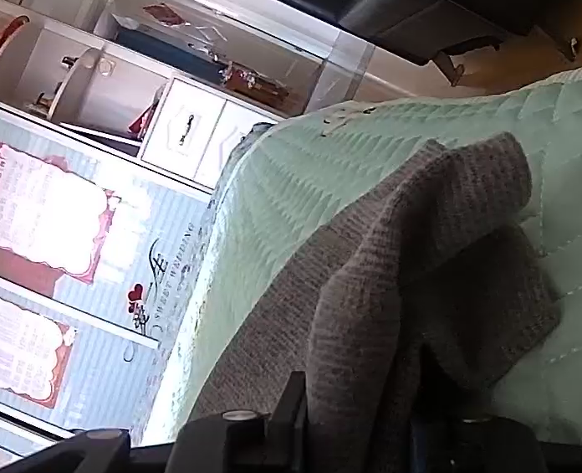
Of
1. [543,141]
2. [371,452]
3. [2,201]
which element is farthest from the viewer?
[2,201]

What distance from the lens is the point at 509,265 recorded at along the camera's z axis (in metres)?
0.124

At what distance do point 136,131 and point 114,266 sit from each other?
1.968 feet

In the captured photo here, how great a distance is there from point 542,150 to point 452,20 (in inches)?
46.42

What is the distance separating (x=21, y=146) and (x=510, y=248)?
268.4cm

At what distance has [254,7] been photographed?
450.3 centimetres

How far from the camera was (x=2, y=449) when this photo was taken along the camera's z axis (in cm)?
268.5

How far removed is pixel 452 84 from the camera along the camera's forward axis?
1753 mm

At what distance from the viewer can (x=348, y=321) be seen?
0.353 ft

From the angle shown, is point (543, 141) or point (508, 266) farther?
point (543, 141)

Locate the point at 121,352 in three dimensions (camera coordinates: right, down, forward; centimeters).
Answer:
(-76.2, 50.7, 268.8)

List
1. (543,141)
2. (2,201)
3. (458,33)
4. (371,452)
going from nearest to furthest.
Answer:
(371,452) → (543,141) → (458,33) → (2,201)

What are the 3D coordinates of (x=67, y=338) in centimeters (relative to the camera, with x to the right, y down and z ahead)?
(-101.1, 44.9, 265.5)

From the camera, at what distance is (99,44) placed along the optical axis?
9.744ft

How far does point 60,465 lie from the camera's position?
0.081 meters

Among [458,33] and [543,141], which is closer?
[543,141]

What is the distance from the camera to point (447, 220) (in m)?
0.117

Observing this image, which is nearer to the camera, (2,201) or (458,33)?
(458,33)

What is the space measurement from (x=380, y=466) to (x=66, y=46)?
10.495 ft

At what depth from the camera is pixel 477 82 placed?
5.164ft

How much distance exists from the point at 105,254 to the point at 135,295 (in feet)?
0.710

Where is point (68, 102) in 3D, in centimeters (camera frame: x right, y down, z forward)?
(-104.7, -62.0, 275.0)

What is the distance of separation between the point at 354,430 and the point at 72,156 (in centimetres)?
262.0
